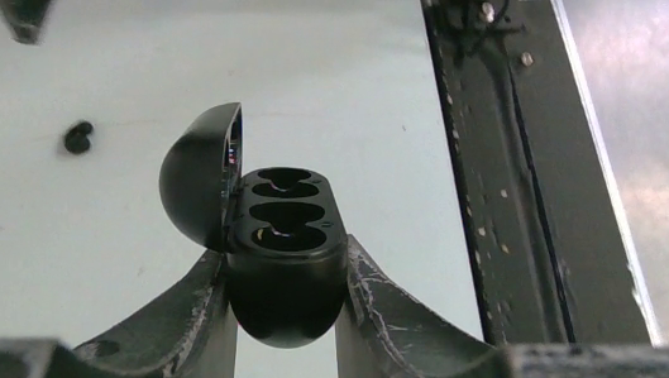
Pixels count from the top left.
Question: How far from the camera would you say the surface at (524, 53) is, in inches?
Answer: 19.3 in, roughly.

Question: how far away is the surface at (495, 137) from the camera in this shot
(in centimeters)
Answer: The depth is 45.7 cm.

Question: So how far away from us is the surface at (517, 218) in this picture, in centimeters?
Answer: The surface at (517, 218) sits about 43.4 cm away.

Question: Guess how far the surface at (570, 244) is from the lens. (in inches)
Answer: Approximately 16.9 in.

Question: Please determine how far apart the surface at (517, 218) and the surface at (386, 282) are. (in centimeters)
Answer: Approximately 35.8 cm.

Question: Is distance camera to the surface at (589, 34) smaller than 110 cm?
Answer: yes

